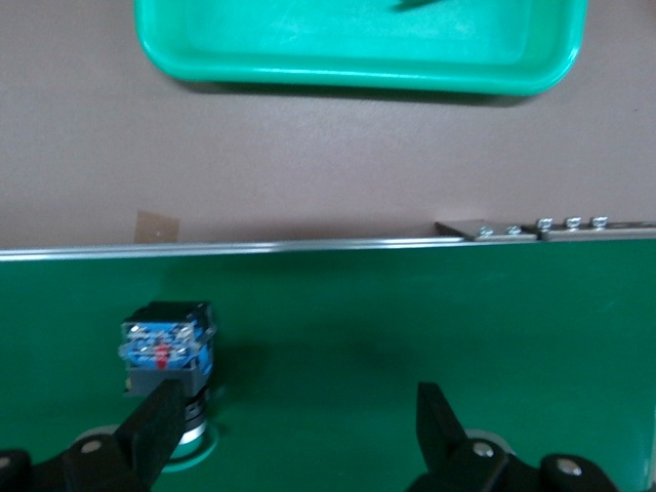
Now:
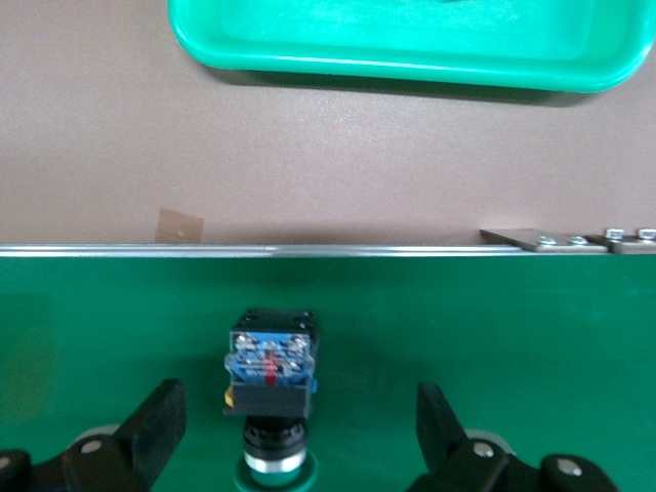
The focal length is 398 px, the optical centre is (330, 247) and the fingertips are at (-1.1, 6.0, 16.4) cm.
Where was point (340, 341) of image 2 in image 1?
[300, 326]
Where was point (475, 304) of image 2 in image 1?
[421, 290]
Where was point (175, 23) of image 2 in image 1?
[143, 37]
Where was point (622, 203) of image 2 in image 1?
[563, 193]
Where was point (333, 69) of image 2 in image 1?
[292, 78]
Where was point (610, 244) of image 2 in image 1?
[539, 232]
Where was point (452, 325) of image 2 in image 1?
[402, 310]
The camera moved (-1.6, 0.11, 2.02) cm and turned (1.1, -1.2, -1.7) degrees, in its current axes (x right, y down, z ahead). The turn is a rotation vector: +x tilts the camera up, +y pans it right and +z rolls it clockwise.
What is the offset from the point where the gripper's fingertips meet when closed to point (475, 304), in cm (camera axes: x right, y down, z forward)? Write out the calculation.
Same point in image 1: (421, 290)
Lens distortion: small
Without the rotation = (421, 290) rotated by (-1.1, 1.2, 1.7) degrees = (429, 301)
Parallax in x = 429 - 475 = -46 px
Pixels from centre = 429 - 330 = 99 px
Depth = (focal length * move right - pixels from centre * move ahead) / parallax = (398 * (-1.6) - 99 * 2.02) / (-46) = (-636.8 - 199.98) / (-46) = -836.78 / (-46) = 18.2 cm
Right of the camera = (x - centre x) * depth / focal length = (475 - 330) * 18.2 / 398 = 6.6 cm
Down from the camera = (y - centre y) * depth / focal length = (304 - 247) * 18.2 / 398 = 2.6 cm
Offset = (right, down, depth) - fingertips = (6.6, 2.6, 18.2) - (-1.1, 6.0, 16.4) = (7.7, -3.4, 1.8) cm
Is that point where the fingertips would close? no
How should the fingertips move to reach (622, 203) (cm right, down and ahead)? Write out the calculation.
Same point in image 1: (563, 193)
Lens distortion: small
Without the rotation = (563, 193) rotated by (-1.1, 1.2, 1.7) degrees = (575, 207)
Parallax in x = 575 - 622 = -47 px
Pixels from centre = 575 - 330 = 245 px
Depth = (focal length * move right - pixels from centre * move ahead) / parallax = (398 * (-1.6) - 245 * 2.02) / (-47) = (-636.8 - 494.9) / (-47) = -1131.7 / (-47) = 24.1 cm
Right of the camera ~ 17.9 cm
Down from the camera ~ -2.7 cm
Offset = (right, down, depth) - fingertips = (17.9, -2.7, 24.1) - (-1.1, 6.0, 16.4) = (19.0, -8.7, 7.7) cm
Is that point where the fingertips would close? no
